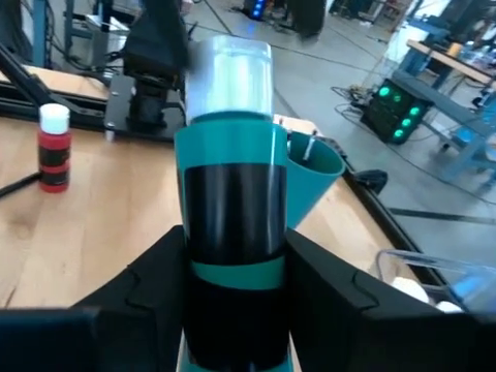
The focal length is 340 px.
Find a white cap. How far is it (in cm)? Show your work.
Location: (54, 113)
Edge pixels: (54, 103), (54, 133)
Apparent size = 133 − 103 = 30 px
Actual size ≈ 3.1 cm
Distance = focal length × actual size ÷ apparent size = 340 × 3.1 ÷ 30 = 35.1 cm
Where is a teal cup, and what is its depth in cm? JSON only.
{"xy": [313, 174], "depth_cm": 34.3}
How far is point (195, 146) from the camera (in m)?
0.089
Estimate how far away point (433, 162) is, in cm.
311.7
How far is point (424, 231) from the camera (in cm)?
213.5
